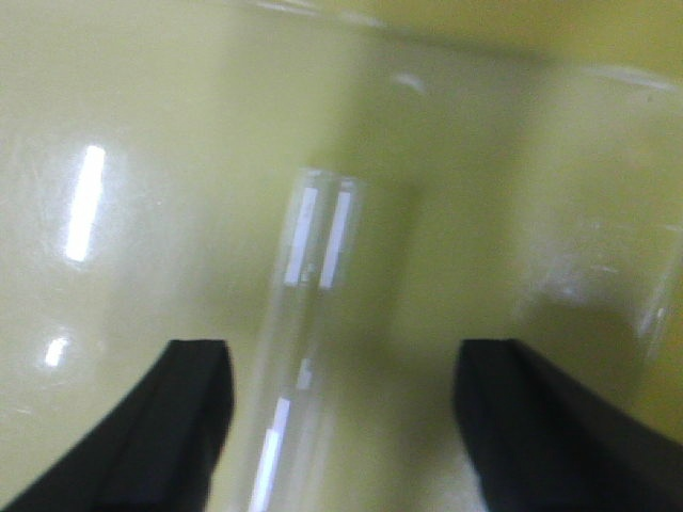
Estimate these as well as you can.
Quick check: how far is the point at (280, 95) from the point at (541, 284) in cm? Tell me briefly.
8.2 centimetres or so.
If you measured straight from the point at (471, 398) to the point at (35, 91) with a ruler, what would you get in cm? Answer in a sentence.
The distance is about 14.2 centimetres.
How far do you reckon the point at (582, 342) is from the point at (539, 360) in cm? Tell me briefly.
~2.8 centimetres
what depth is the point at (280, 95) at
In cm, please. Answer in a sentence.
That's 14.1 centimetres.
Verify: the point at (471, 398) has smaller depth from the camera than the point at (541, 284). Answer yes or no.
yes
Would the point at (56, 114) be more than 30 centimetres from the camera in this shot? Answer yes or no.
no
Is the separation between the point at (582, 342) and the camera under 20 centimetres? Answer yes or no.
yes
Let me know the depth of the point at (35, 91). In cm, please. Tell me briefly.
About 15.0 centimetres.
